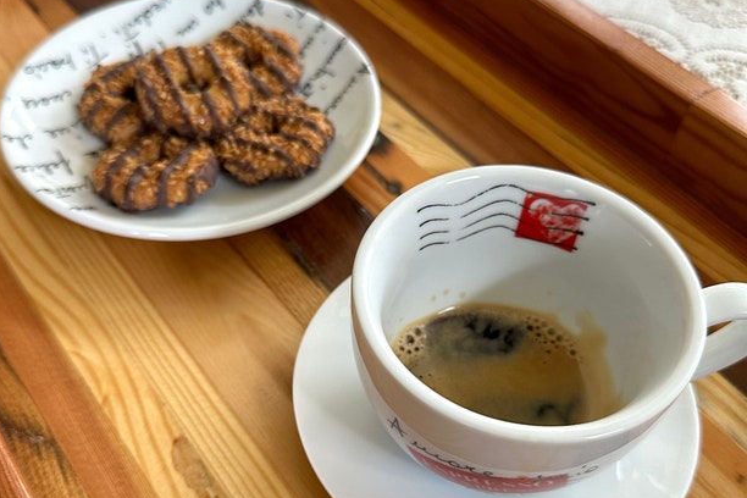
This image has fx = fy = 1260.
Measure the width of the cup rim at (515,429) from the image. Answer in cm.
Approx. 9.2 cm.
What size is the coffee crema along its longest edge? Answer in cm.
Approx. 7.1 cm.
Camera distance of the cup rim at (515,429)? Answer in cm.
Approx. 31.7 cm.
